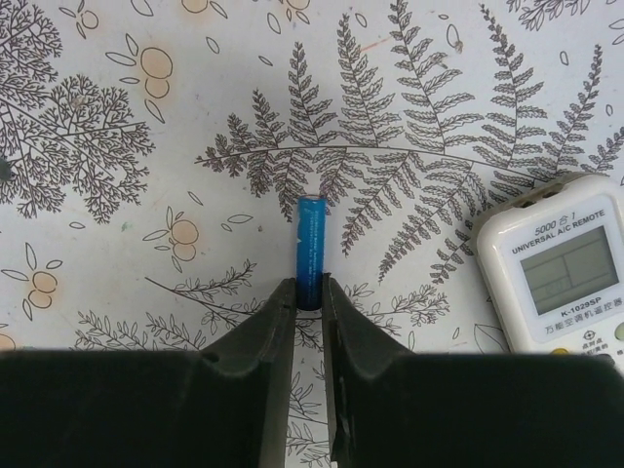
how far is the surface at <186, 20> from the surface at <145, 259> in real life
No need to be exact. About 9 cm
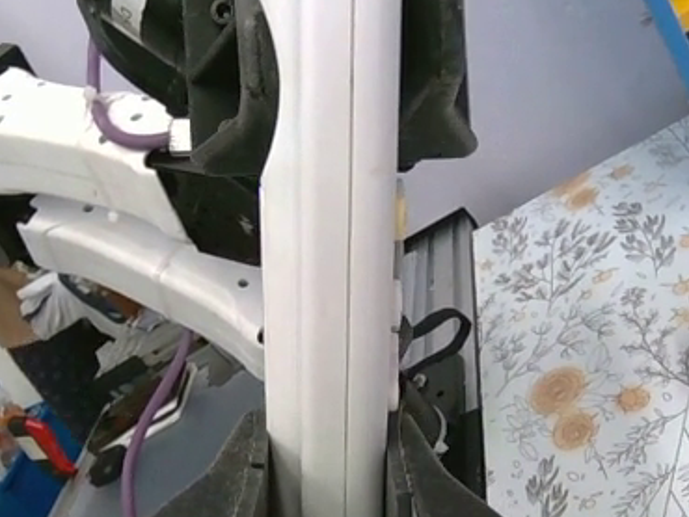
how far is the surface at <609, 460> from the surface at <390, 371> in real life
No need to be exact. About 33 cm
